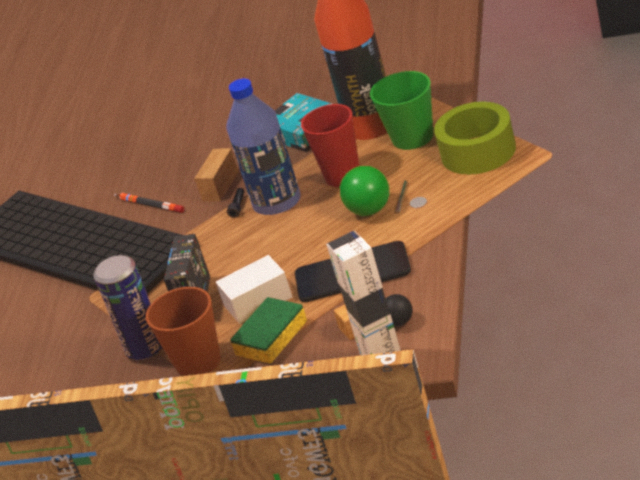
The camera is separated from the block located at (x=253, y=287) by 2.23 m.
Of the two, pixel (x=389, y=427) and the keyboard located at (x=78, y=240), the one nearest the camera is pixel (x=389, y=427).
The z-distance from the camera to the bolt located at (x=235, y=204) is 2.43 m.
The distance from the camera to pixel (x=237, y=195) is 2.45 m.
Of pixel (x=512, y=381) and pixel (x=137, y=463), the camera is closer to pixel (x=137, y=463).
The bolt located at (x=235, y=204) and the block located at (x=253, y=287) sit about 0.23 m from each other.
